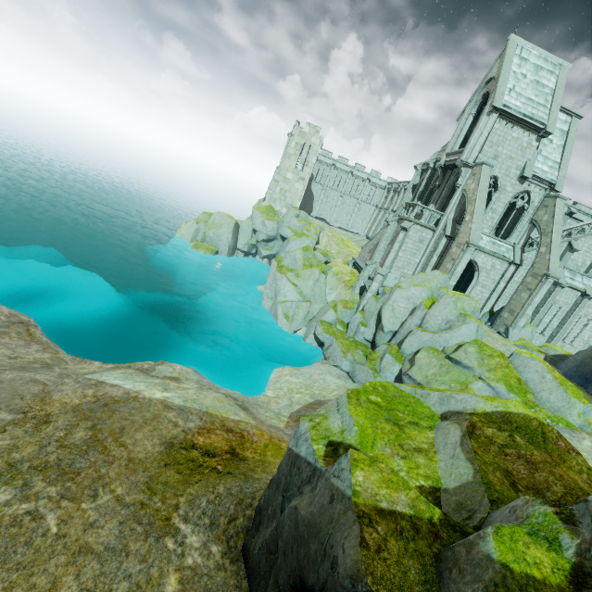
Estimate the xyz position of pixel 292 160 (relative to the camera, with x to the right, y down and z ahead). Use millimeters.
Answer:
(-573, -20683, 45275)

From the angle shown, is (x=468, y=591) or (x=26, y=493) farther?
(x=26, y=493)

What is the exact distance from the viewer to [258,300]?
34431mm

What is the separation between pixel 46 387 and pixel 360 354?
59.1ft

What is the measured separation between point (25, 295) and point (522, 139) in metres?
38.7

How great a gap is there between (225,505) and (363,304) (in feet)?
74.4

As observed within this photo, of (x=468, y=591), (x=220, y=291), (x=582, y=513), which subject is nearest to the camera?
(x=468, y=591)

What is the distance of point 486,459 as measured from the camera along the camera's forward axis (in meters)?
4.76

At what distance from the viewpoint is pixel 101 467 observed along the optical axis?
7460 mm

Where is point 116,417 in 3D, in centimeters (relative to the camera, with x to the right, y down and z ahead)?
(-540, 364, 890)

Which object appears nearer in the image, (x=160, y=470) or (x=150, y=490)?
(x=150, y=490)

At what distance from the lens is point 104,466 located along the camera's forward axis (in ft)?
24.6

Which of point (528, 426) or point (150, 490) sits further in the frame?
point (150, 490)

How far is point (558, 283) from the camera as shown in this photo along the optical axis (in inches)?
1058

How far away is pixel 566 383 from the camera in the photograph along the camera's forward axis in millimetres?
13207

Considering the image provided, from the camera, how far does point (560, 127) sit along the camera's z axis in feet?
82.0

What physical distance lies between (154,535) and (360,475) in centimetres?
576

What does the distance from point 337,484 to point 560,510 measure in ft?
7.62

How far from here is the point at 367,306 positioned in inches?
1025

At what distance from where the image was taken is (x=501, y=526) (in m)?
2.92

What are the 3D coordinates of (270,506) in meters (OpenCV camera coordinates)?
(-0.55, 4.43, 6.26)

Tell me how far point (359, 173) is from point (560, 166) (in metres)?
37.2

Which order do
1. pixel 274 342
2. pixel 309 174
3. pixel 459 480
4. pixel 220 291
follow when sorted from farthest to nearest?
pixel 309 174 > pixel 220 291 > pixel 274 342 > pixel 459 480
